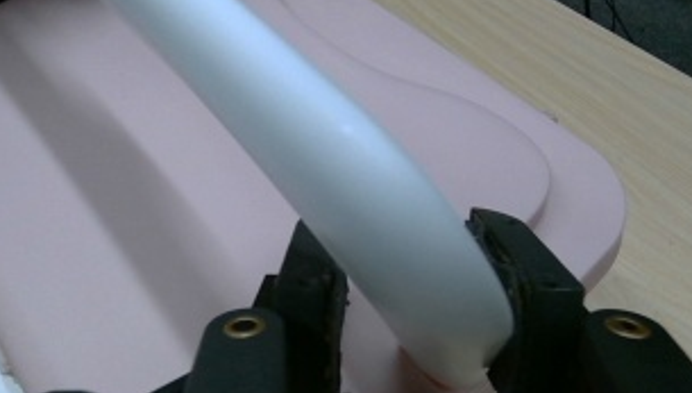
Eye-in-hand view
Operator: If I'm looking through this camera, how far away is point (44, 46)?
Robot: Around 18.7 cm
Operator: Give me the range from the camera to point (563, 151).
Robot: Around 14.0 cm
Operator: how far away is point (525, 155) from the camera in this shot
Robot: Around 13.1 cm
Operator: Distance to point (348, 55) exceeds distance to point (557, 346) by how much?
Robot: Around 10.1 cm
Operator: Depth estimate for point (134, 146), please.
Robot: Around 16.0 cm
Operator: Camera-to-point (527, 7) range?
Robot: Around 39.5 cm
